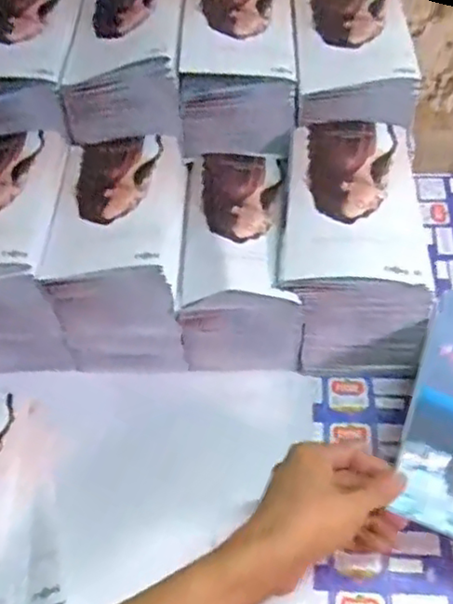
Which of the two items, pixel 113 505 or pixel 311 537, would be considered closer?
pixel 311 537

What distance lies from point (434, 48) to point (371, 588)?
57.7cm

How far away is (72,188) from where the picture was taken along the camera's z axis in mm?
578

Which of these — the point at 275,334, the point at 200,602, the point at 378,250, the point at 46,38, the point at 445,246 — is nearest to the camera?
the point at 200,602

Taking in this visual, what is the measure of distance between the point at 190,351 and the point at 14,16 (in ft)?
1.198

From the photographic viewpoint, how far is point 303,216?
1.749 ft

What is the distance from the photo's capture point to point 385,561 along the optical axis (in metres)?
0.471

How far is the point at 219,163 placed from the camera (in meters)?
0.604

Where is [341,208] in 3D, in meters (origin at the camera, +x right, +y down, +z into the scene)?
(0.095, -0.077, 0.528)

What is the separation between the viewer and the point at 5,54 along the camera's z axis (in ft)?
1.939

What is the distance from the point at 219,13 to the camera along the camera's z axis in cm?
61.6

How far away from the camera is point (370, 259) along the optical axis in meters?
0.499

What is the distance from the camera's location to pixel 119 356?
1.884 feet

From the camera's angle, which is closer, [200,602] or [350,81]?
[200,602]

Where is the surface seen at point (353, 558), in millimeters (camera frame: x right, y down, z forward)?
(98, 198, 473)

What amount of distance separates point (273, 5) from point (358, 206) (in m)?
0.247

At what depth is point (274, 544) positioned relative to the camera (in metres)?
0.360

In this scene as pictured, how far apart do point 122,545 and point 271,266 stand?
0.872 feet

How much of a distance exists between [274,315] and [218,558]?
0.750ft

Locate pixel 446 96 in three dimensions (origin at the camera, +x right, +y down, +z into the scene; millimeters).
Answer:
(260, -243, 767)

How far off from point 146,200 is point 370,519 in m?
0.316

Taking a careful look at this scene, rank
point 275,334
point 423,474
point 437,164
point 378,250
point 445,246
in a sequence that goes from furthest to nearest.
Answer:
1. point 437,164
2. point 445,246
3. point 275,334
4. point 378,250
5. point 423,474

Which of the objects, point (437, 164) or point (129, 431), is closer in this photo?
point (129, 431)
